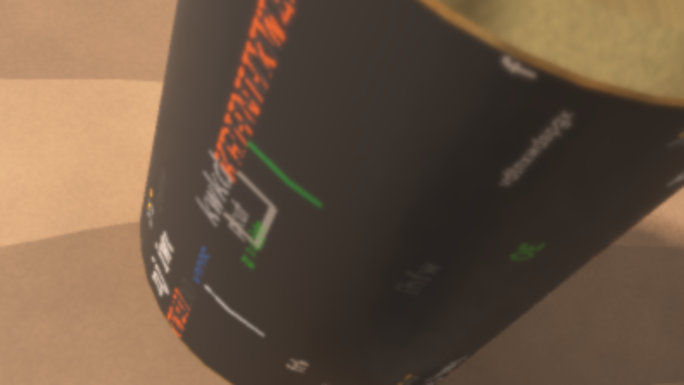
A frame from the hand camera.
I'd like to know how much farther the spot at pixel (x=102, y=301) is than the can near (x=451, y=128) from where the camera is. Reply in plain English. 8.0 cm more distance.
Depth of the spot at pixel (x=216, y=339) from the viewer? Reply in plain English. Roughly 14.0 cm from the viewpoint.
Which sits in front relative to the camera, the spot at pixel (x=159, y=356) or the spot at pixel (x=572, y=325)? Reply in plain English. The spot at pixel (x=159, y=356), it seems.
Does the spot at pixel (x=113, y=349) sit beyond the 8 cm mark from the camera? Yes
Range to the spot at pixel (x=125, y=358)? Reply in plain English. 15.3 cm.
